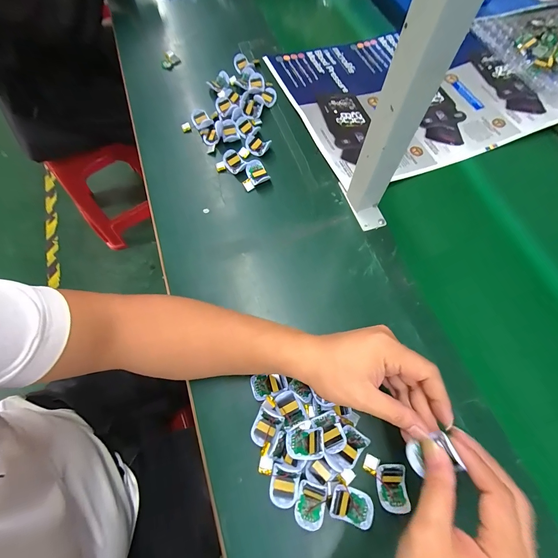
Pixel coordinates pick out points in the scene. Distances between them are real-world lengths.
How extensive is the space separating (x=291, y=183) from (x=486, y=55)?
51.5 cm

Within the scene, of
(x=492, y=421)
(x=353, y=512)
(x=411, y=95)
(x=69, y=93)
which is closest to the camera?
(x=411, y=95)

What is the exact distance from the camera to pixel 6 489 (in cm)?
22.1

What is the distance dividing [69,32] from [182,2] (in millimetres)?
262

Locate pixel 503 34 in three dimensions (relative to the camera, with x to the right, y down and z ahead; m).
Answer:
(0.472, -0.513, 0.612)

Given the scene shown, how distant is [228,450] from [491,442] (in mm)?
307

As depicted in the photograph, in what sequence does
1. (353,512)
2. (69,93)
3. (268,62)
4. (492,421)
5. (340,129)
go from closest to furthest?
1. (353,512)
2. (492,421)
3. (340,129)
4. (268,62)
5. (69,93)

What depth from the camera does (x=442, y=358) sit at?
368 millimetres

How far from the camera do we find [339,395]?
0.879 ft

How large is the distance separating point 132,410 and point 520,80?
93.9cm

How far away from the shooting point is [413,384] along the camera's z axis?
0.885ft

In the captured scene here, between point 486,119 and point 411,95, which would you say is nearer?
point 411,95

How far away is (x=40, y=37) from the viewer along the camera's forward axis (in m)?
0.586

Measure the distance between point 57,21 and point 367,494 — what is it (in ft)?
3.083

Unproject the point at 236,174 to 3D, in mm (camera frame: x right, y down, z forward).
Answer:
(-71, -173, 482)

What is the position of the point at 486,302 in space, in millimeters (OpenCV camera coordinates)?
(392, 45, 551)

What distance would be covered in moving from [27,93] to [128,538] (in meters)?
0.973

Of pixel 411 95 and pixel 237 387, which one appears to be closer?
pixel 411 95

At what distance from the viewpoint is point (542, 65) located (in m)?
0.569

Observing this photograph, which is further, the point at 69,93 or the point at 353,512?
the point at 69,93

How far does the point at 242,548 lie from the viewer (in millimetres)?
317

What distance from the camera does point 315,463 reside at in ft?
1.049

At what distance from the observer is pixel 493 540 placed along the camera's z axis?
19.9 cm
